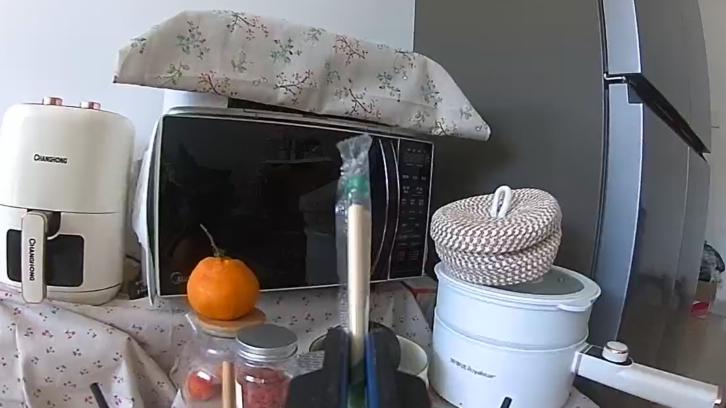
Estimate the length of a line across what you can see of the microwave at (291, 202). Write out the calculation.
Physical size ≈ 25.7 cm
Edges: (286, 113), (296, 287)
Apparent size = √((296 - 286)² + (287 - 113)²) = 174 px
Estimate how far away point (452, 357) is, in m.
0.48
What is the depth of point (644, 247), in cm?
56.3
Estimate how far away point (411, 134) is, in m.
0.66
